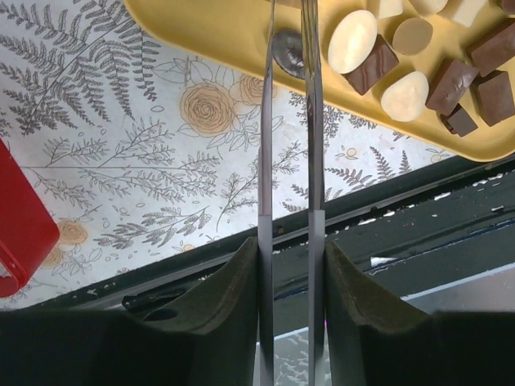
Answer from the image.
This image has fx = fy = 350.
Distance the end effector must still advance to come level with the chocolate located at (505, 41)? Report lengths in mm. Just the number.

144

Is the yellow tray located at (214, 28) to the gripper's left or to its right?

left

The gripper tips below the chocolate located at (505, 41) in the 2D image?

yes

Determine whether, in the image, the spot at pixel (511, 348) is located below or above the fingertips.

below

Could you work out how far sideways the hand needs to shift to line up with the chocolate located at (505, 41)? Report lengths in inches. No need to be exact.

right: 5

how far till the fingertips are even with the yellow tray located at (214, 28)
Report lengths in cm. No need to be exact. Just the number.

15

